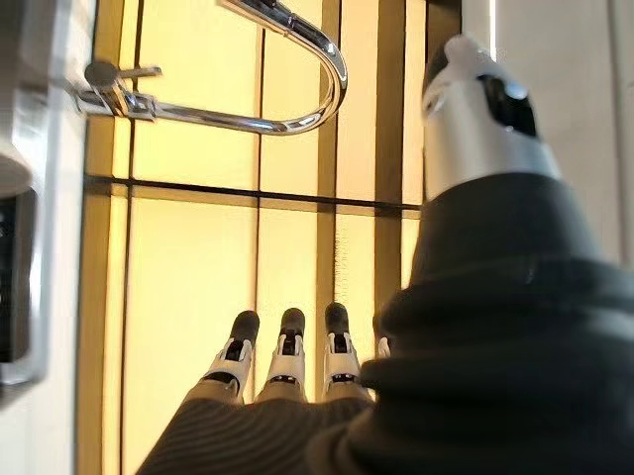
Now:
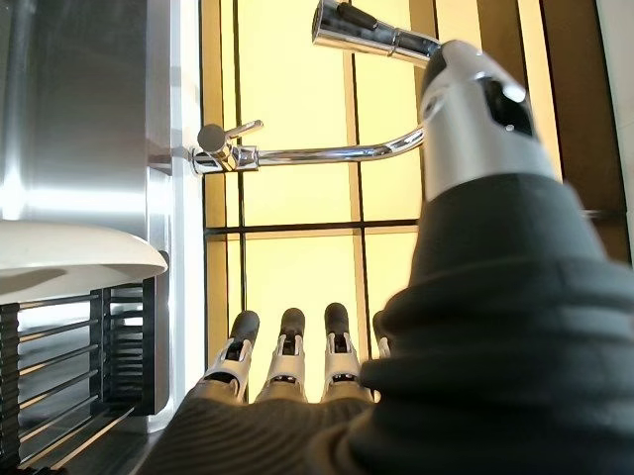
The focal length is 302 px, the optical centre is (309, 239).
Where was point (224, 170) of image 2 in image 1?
[114, 114]
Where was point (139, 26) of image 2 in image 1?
out of view
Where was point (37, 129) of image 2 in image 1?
out of view
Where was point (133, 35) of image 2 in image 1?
out of view
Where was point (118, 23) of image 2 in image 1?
out of view
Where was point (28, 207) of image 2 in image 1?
out of view
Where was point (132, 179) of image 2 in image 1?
out of view
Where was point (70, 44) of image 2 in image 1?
out of view
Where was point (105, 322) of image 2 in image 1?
out of view
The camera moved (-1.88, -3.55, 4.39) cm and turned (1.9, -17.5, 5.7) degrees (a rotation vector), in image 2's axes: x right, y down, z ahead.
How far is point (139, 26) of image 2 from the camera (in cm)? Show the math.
In image 1: out of view, so can't triangulate
Depth by eye ≈ 40.6 cm
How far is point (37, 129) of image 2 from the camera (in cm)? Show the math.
In image 1: out of view, so can't triangulate
Depth by eye ≈ 38.7 cm
